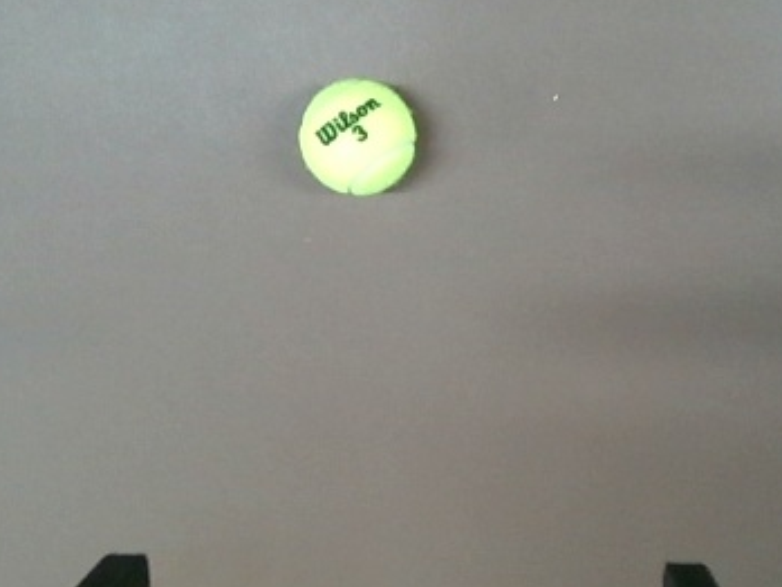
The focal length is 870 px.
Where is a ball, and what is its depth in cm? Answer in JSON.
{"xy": [359, 140], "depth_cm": 49.7}
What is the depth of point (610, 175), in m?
0.553
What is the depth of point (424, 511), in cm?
60.7
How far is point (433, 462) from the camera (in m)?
0.598
